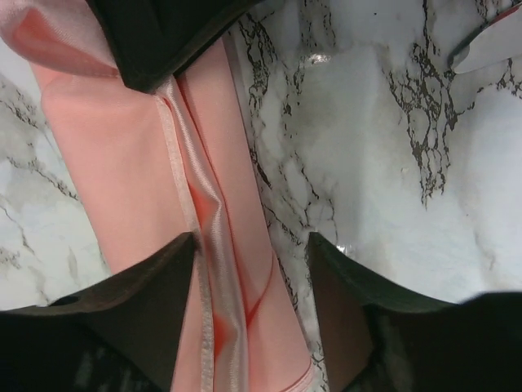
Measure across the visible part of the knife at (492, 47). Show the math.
Real span: about 1.4 cm
Endpoints: (482, 29), (499, 60)
Span in the image = sqrt((499 - 482)^2 + (60 - 29)^2) = 35 px
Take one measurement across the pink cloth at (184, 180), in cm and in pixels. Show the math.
Real span: about 8.4 cm
Endpoints: (92, 224), (247, 152)
Span in the image = sqrt((247 - 92)^2 + (224 - 152)^2) = 171 px
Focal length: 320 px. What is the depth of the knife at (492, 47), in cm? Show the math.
Distance = focal length * real span / span in the image = 320 * 1.4 / 35 = 12.8 cm
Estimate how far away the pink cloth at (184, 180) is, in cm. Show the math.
Distance = focal length * real span / span in the image = 320 * 8.4 / 171 = 15.7 cm
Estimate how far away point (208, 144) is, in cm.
14.1
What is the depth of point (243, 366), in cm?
15.5
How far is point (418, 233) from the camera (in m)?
0.155
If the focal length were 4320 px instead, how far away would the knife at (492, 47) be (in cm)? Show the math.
Distance = focal length * real span / span in the image = 4320 * 1.4 / 35 = 172.8 cm
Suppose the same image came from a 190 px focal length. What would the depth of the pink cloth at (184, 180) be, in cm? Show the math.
Distance = focal length * real span / span in the image = 190 * 8.4 / 171 = 9.3 cm
